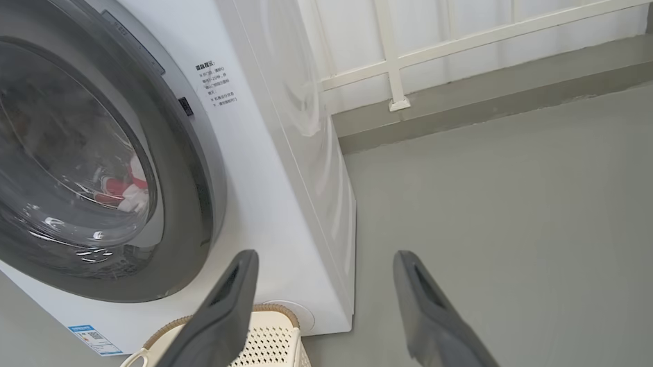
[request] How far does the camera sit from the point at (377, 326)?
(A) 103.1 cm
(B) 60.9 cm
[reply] B
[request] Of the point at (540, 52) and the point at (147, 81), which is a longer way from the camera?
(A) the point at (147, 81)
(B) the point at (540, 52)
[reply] B
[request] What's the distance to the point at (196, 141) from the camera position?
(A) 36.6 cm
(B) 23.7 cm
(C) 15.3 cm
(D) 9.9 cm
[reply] A
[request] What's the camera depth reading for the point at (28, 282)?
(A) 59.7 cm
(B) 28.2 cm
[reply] A
